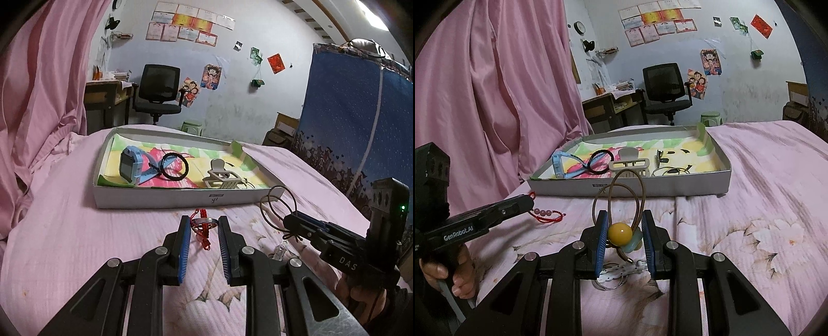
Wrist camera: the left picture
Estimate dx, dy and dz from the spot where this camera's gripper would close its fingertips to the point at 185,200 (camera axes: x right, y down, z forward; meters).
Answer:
(-0.023, -0.008, 0.074)

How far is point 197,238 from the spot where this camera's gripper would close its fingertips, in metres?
0.029

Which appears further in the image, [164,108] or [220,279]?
[164,108]

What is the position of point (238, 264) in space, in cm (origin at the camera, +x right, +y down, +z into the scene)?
(1.7, 4.2, 7.0)

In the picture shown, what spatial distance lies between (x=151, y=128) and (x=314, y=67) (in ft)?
5.088

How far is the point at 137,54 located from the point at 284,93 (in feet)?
7.940

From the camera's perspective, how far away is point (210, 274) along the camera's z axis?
4.95 inches

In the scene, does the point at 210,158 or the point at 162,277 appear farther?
the point at 210,158

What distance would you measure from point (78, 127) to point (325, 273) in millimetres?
1105

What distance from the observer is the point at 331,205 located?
0.339 metres

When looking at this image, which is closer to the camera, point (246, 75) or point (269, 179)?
point (269, 179)

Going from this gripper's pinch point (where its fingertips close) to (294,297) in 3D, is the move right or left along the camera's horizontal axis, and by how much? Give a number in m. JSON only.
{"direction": "right", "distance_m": 0.038}

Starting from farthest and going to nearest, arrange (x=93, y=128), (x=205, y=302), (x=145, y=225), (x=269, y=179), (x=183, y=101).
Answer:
(x=183, y=101)
(x=93, y=128)
(x=269, y=179)
(x=145, y=225)
(x=205, y=302)

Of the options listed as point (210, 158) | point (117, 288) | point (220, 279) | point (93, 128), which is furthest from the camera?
point (93, 128)

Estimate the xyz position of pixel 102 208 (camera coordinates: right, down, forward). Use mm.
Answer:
(-122, 33, 163)

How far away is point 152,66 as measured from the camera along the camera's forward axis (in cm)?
140.2

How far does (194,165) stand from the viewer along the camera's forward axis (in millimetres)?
333

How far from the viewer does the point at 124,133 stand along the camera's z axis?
338 mm

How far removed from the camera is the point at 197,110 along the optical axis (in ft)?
6.683

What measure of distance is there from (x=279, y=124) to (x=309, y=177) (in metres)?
1.321

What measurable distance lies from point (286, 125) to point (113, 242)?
5.960 ft

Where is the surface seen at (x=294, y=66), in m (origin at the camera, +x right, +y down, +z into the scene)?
(1.672, -2.088, 1.998)

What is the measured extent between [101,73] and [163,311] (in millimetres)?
1708

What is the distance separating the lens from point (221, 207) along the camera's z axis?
0.782ft

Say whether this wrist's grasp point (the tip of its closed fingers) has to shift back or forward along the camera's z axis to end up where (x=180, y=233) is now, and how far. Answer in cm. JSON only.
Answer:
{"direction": "back", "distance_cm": 3.9}

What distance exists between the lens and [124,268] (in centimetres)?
6.4

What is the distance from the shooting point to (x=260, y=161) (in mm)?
503
